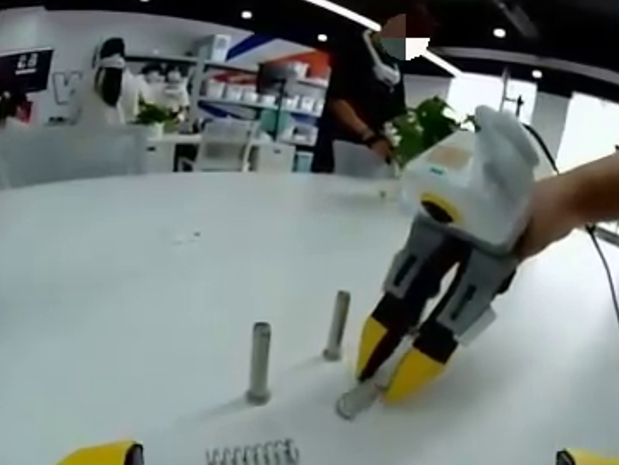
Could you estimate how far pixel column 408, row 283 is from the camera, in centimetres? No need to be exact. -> 25
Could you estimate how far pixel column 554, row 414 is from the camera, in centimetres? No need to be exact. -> 23
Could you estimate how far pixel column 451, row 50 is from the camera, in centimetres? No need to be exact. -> 481
